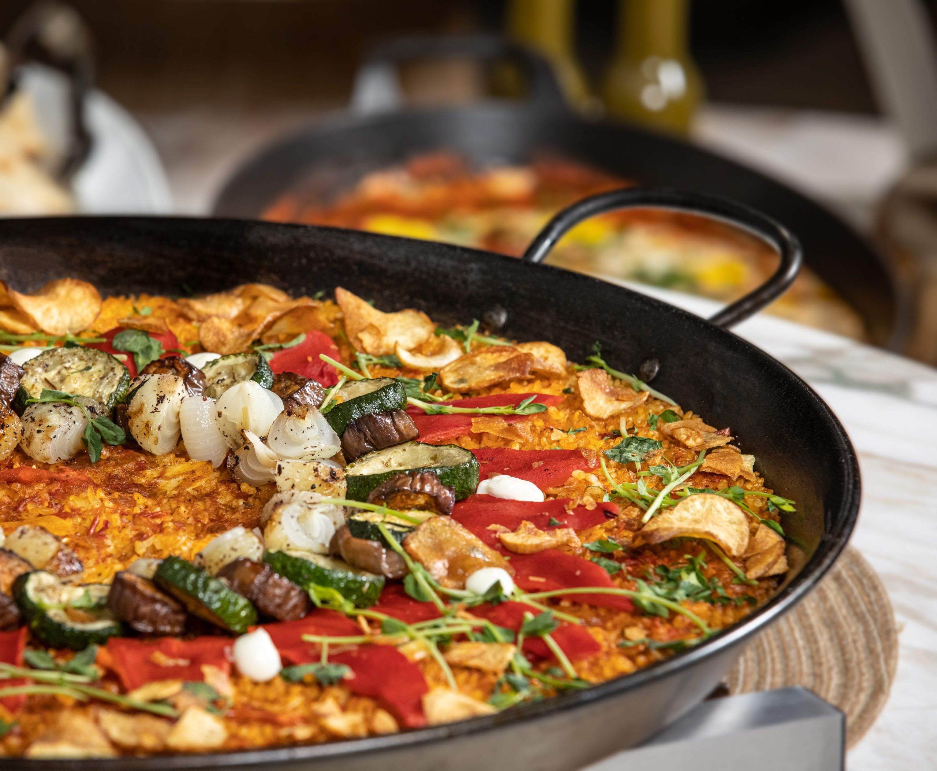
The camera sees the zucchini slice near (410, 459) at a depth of 0.672 m.
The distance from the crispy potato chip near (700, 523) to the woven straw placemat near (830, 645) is 0.113 m.
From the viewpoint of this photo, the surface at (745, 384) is 0.703 m away.
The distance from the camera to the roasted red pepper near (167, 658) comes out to 0.563 m.
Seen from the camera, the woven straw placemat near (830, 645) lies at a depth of 0.701 m.
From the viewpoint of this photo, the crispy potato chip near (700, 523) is 0.632 m away.
